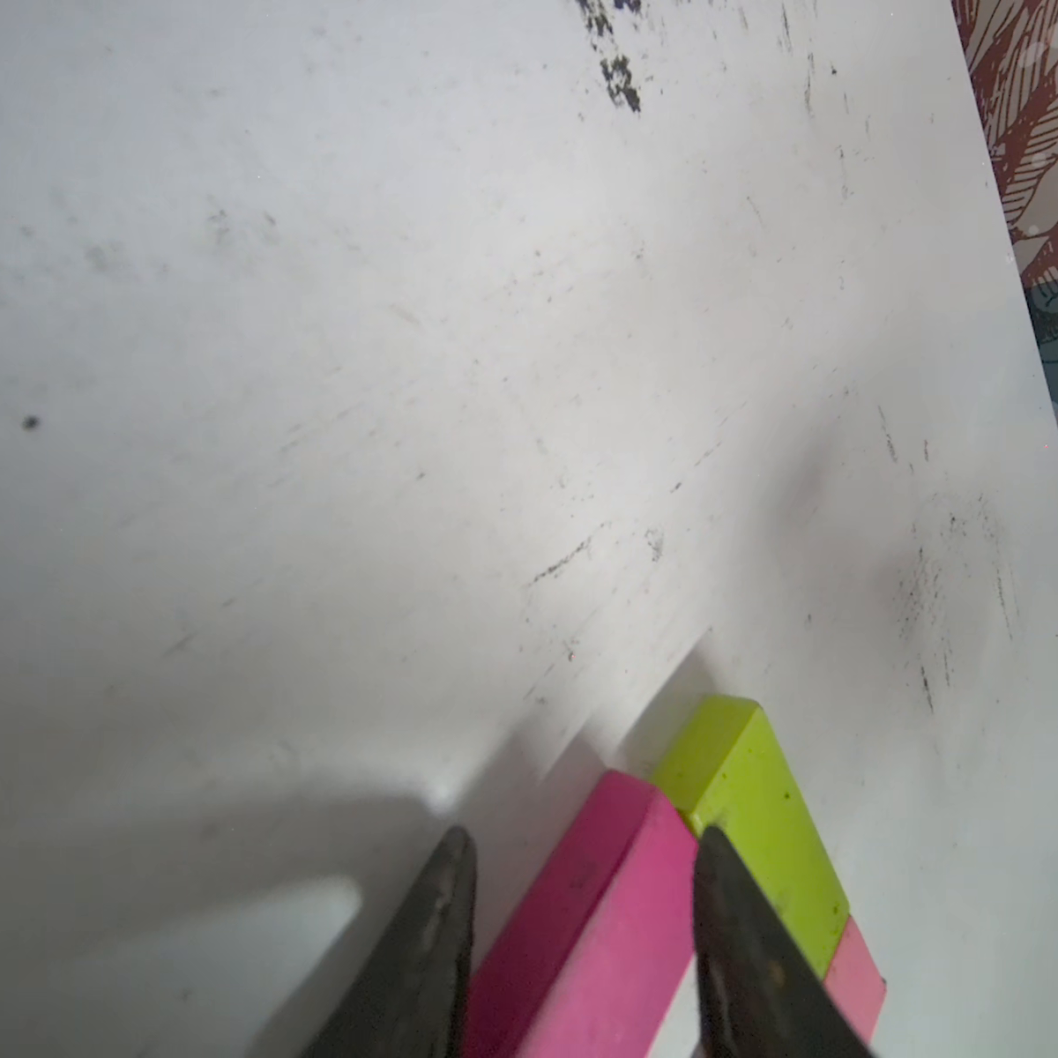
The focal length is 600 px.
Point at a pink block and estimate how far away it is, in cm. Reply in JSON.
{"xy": [579, 975], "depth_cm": 9.3}
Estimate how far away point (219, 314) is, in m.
0.08
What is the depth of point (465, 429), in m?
0.10
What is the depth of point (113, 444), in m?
0.07
